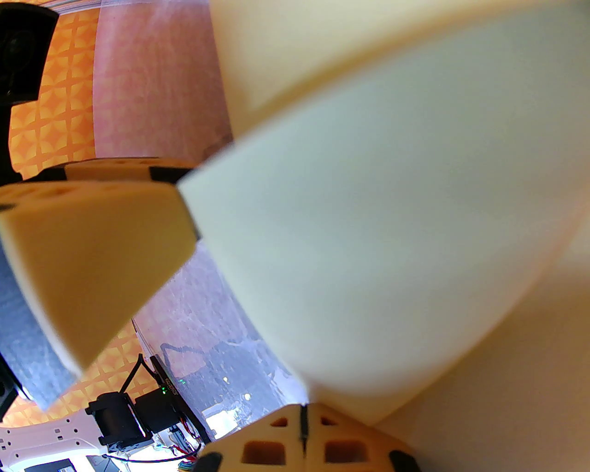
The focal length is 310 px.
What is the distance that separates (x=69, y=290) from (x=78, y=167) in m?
0.067

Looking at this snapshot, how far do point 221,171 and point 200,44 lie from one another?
0.050m

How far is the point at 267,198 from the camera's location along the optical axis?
2.82 inches

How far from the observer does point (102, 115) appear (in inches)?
12.11

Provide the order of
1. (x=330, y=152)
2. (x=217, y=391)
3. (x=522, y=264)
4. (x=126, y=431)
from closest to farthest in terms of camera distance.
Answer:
(x=522, y=264) → (x=330, y=152) → (x=217, y=391) → (x=126, y=431)

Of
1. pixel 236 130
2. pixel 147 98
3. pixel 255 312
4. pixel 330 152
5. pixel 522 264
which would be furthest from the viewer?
pixel 147 98

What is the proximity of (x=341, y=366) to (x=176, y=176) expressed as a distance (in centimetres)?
6.8

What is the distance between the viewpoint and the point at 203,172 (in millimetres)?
83

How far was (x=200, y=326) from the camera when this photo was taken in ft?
0.513

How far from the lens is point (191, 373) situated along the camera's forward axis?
0.227 m

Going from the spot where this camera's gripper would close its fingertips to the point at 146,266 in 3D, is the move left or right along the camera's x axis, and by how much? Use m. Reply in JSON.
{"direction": "left", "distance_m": 0.032}

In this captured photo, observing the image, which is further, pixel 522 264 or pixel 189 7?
pixel 189 7

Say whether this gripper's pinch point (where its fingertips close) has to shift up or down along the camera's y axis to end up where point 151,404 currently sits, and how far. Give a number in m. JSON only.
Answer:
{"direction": "down", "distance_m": 0.167}

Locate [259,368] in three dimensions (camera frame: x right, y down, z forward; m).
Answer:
(-0.016, 0.044, 0.113)

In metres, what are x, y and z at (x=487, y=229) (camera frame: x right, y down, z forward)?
(0.026, -0.003, 0.037)

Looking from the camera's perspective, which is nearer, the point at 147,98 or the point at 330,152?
the point at 330,152

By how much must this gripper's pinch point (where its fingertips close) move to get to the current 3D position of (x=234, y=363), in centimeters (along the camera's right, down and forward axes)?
(-3.2, 0.1, 4.4)

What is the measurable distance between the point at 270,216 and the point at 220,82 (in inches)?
1.78

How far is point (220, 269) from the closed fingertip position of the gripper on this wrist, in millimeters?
56

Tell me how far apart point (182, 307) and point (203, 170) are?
0.117 meters

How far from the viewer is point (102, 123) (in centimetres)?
30.7

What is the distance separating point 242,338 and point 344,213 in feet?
0.258

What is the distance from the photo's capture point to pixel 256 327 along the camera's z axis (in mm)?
102

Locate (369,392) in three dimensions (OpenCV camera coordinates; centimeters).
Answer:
(1.7, 3.3, 6.7)

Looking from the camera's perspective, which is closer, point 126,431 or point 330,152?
point 330,152

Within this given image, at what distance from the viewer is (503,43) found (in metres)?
0.026

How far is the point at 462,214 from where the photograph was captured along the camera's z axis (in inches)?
1.56
